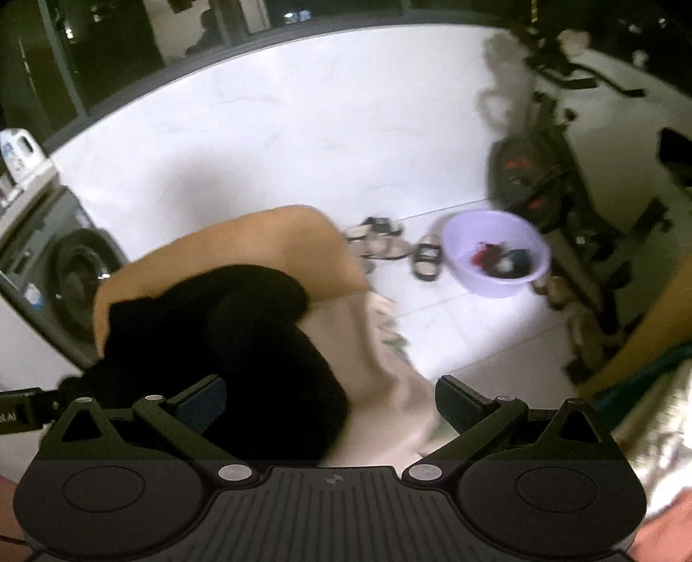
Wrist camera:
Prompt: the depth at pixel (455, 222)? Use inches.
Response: I'd say 51.5 inches.

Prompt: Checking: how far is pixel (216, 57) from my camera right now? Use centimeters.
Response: Approximately 95.7 centimeters.

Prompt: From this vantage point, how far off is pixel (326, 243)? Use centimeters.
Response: Looks like 42.1 centimeters.

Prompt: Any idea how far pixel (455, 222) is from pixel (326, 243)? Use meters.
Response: Roughly 1.076 meters in a straight line.

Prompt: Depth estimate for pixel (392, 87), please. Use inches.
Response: Looks like 43.1 inches.

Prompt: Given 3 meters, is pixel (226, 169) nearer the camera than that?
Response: yes

